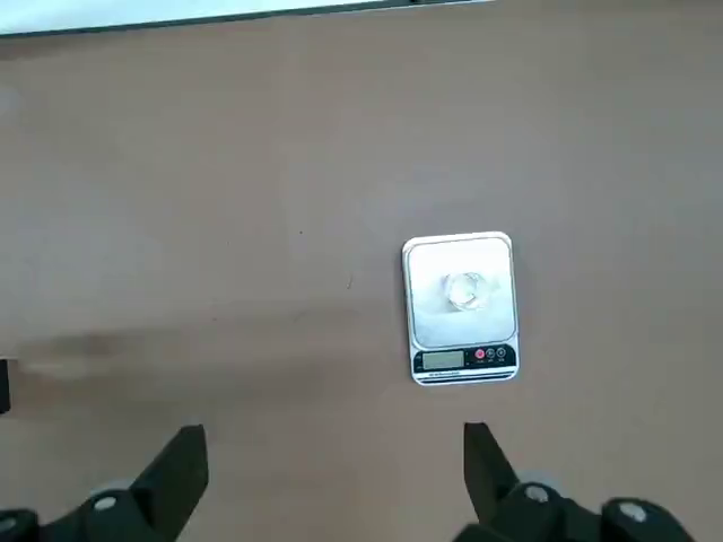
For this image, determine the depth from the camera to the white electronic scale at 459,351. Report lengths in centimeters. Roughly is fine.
It's about 59 centimeters away.
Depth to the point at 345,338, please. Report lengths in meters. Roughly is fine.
About 0.62 meters from the camera.
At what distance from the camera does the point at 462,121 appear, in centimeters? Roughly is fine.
60 centimeters.
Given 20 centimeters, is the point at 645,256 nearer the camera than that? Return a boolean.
False
